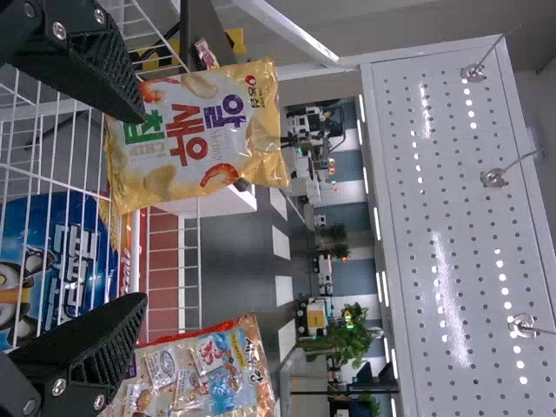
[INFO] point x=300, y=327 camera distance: 681.1 centimetres
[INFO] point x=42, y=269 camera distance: 42.9 centimetres
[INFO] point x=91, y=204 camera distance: 45.3 centimetres
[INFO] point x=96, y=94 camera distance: 11.9 centimetres
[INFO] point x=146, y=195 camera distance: 45.1 centimetres
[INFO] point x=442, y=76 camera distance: 46.1 centimetres
